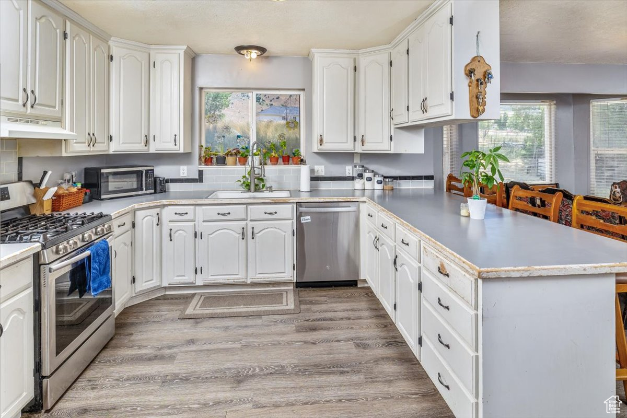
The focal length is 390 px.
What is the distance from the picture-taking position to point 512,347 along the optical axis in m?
1.42

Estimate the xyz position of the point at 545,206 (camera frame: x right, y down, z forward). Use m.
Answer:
(1.64, -0.02, 2.74)

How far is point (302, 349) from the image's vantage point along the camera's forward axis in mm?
2547

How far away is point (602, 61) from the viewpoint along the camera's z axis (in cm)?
466

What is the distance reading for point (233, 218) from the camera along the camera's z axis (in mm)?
3514

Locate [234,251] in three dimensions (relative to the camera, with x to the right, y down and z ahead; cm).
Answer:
(-72, 38, 354)

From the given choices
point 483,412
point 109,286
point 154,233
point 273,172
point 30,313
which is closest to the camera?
point 483,412

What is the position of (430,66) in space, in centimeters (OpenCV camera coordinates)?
(89, -109, 295)

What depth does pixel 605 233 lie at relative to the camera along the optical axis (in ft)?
7.47

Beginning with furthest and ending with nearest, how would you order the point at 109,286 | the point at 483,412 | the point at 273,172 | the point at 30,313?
the point at 273,172, the point at 109,286, the point at 30,313, the point at 483,412

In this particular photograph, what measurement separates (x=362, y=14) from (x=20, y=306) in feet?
9.39

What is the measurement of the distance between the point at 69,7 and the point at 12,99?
0.99 meters

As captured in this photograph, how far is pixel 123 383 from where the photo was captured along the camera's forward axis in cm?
217

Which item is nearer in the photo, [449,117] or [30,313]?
[30,313]

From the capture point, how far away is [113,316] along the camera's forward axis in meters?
2.70

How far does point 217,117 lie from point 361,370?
3.01 meters

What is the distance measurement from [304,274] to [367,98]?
185 centimetres

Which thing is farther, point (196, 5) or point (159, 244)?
point (159, 244)

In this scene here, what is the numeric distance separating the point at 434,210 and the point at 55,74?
9.15 ft

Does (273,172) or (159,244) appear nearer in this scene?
(159,244)

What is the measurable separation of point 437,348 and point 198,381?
133 centimetres

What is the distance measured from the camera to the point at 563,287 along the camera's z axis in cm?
142

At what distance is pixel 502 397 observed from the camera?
1.42 m
